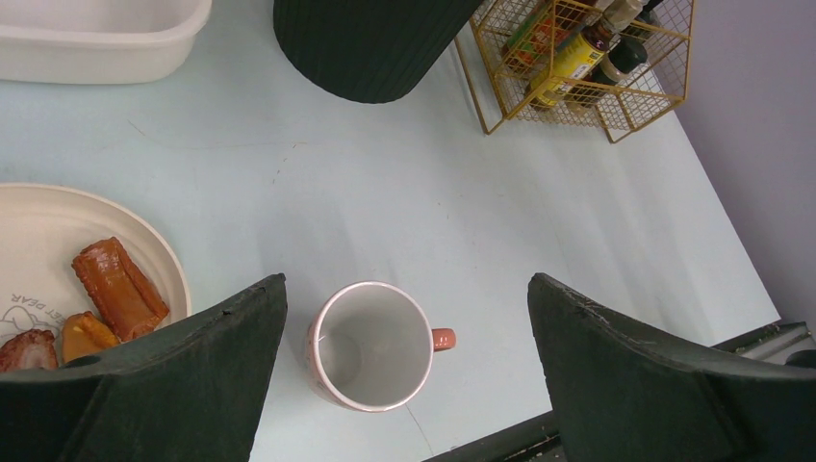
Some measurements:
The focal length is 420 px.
Prompt: To group a napkin with the plate @ (58, 218), which side of the photo, right or left, should it be placed on?
(a) right
(b) left
Response: (b) left

Prompt: If the small bottle @ (582, 55) is the target, which direction of camera turn would worsen the aim, left or right?
(a) left
(b) right
Response: (a) left

Prompt: If the two vertical halves of the frame changed places, would the small bottle @ (582, 55) be found to the left of the centre line?
(a) yes
(b) no
Response: (a) yes

